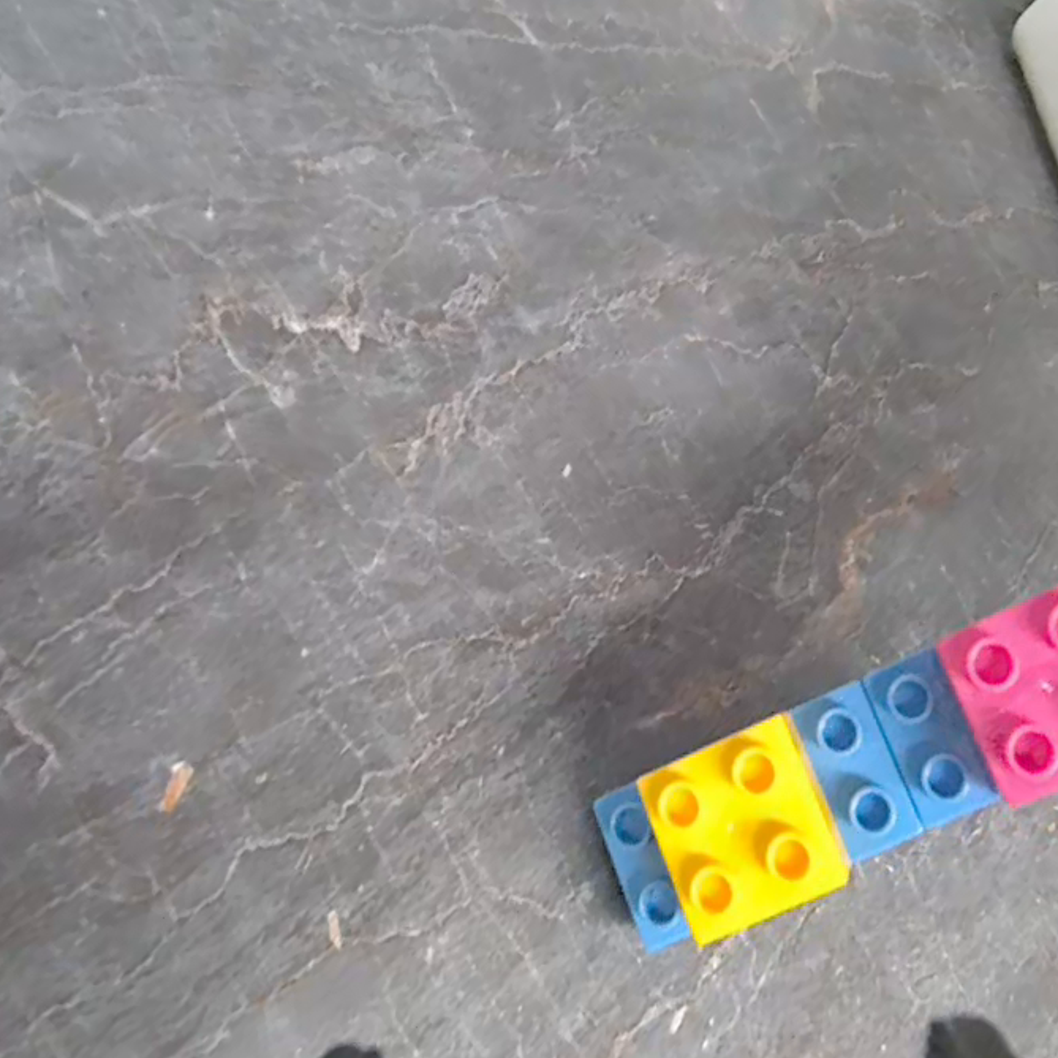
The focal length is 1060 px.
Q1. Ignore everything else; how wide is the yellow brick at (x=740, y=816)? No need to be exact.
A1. The true width of the yellow brick at (x=740, y=816) is 3 centimetres.

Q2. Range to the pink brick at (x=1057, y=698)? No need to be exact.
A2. The distance from the camera to the pink brick at (x=1057, y=698) is 20 centimetres.

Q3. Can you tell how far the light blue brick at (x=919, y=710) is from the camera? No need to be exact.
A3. The estimated depth of the light blue brick at (x=919, y=710) from the camera is 21 centimetres.

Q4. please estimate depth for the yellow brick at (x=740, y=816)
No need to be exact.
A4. In this image, the depth of the yellow brick at (x=740, y=816) is roughly 21 centimetres.

